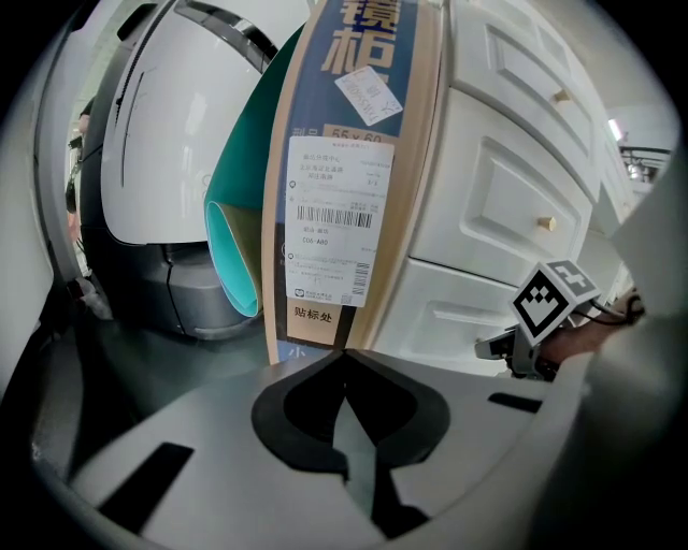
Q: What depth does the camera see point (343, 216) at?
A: 157 mm
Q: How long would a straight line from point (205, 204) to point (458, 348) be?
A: 464 mm
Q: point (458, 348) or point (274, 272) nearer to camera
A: point (274, 272)
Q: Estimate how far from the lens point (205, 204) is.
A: 162 mm
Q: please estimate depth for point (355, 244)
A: 169 mm
